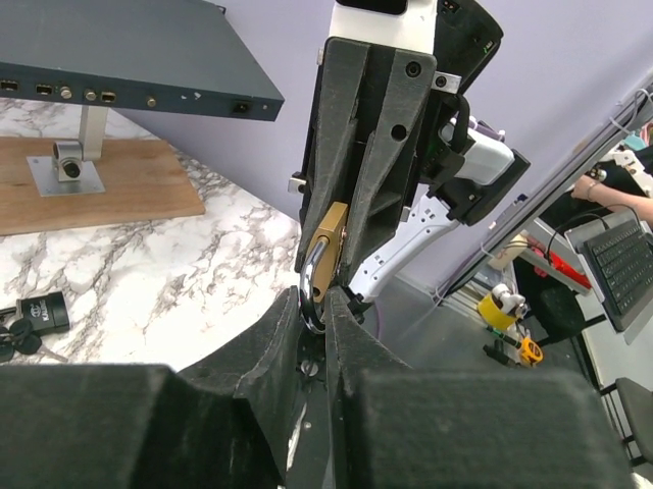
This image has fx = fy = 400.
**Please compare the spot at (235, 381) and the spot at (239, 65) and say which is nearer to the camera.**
the spot at (235, 381)

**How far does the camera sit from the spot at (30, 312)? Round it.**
around 52 cm

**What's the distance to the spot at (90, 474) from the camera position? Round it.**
around 3 cm

